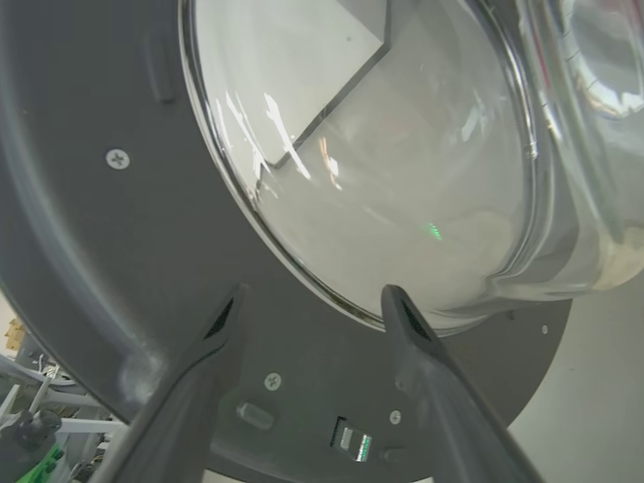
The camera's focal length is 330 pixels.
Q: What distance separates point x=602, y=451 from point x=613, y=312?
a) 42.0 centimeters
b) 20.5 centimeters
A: b
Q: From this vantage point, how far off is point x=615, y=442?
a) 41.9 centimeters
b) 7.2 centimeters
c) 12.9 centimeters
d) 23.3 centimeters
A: a
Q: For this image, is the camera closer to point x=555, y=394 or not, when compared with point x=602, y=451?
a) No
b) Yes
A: a
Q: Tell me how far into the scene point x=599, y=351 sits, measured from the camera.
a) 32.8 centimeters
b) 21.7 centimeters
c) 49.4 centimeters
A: c
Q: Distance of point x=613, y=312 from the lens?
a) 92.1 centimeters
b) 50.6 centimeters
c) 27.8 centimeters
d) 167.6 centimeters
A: b
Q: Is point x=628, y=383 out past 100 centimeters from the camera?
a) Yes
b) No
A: b
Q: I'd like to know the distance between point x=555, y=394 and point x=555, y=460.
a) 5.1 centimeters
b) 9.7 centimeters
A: b
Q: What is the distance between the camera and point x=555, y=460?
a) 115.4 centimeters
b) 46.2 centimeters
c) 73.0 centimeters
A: b
